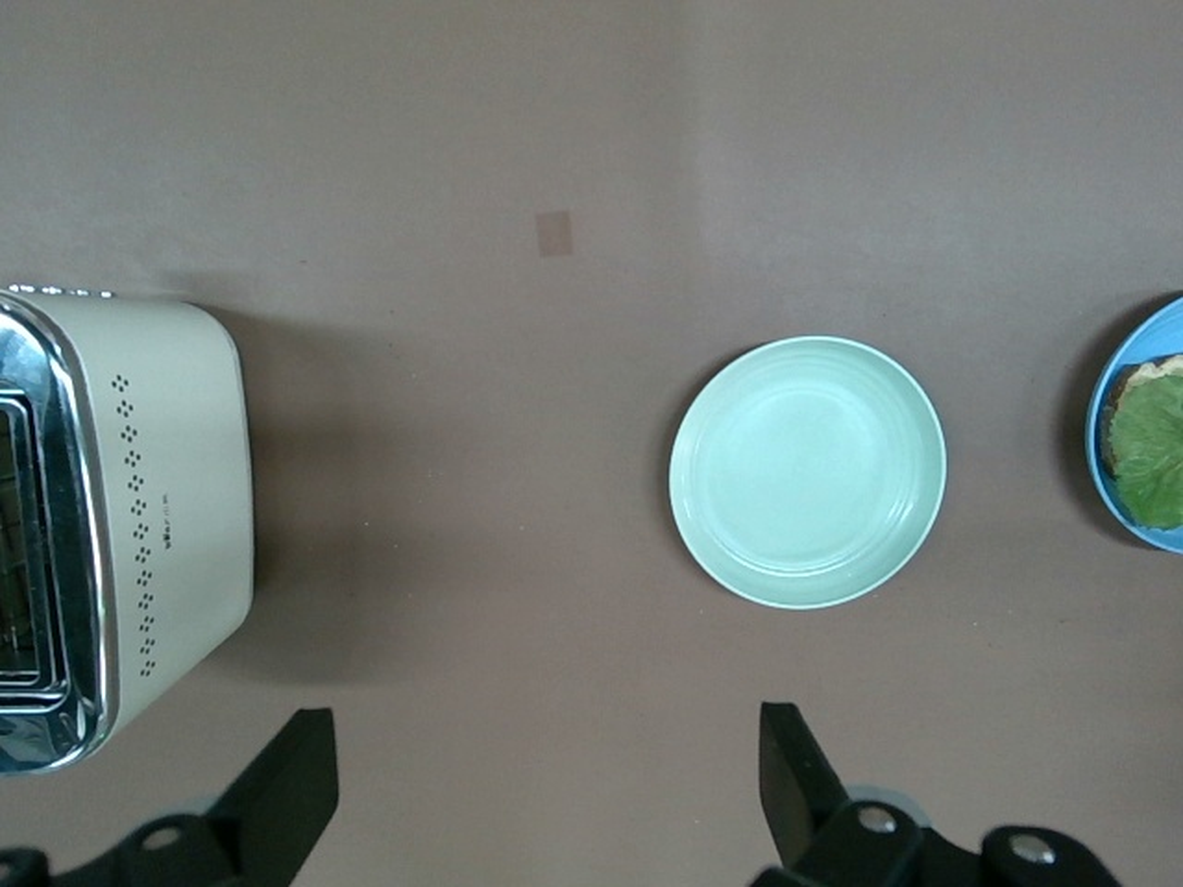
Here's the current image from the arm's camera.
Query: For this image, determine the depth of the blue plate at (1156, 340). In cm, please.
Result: 51.2 cm
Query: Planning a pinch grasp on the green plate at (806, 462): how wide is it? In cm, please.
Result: 19.7 cm
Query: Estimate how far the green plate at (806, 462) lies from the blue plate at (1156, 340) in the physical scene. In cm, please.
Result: 26.6 cm
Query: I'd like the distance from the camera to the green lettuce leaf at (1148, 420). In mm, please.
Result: 505 mm
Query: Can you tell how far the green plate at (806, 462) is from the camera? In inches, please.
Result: 20.6 in
